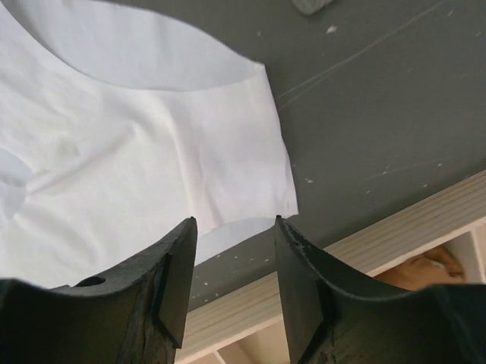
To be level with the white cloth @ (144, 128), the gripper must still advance 0.090 meters.
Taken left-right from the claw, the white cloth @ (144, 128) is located 0.068 meters to the left.
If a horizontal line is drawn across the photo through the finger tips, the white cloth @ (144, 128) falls above it.
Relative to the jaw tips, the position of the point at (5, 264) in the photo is lower.
